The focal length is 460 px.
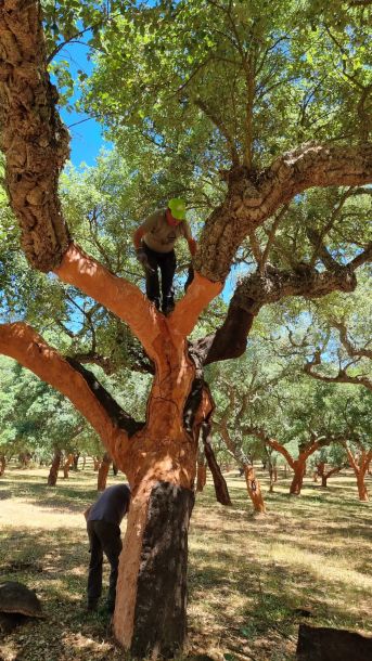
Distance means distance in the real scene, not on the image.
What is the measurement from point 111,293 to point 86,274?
310mm

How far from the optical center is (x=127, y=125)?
22.4 feet

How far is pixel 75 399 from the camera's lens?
17.2ft

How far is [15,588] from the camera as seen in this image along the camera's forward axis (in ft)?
15.1

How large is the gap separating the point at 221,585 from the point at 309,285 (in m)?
4.34

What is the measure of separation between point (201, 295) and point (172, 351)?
705 millimetres

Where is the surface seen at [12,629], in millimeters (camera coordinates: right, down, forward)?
(-1647, 2836, 4363)

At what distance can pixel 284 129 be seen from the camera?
7191 mm

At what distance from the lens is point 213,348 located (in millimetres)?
6277

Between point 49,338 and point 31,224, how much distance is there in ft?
37.5

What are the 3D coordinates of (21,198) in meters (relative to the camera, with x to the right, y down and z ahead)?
(-1.26, -1.01, 3.52)

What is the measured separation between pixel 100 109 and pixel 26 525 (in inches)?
371

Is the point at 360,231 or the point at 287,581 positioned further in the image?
the point at 360,231

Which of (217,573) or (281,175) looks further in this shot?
(217,573)

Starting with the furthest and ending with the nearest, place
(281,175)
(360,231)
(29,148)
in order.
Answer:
1. (360,231)
2. (281,175)
3. (29,148)

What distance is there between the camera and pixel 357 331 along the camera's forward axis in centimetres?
1655

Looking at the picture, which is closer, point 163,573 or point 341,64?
point 163,573

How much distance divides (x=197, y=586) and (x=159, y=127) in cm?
682

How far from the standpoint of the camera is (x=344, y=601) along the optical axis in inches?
234

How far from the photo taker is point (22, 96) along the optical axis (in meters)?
3.02

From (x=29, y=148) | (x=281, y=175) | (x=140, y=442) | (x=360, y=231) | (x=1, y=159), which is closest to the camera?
(x=29, y=148)

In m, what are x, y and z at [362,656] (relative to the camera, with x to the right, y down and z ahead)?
(1.27, 2.34, 3.30)

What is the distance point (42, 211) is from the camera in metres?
3.67
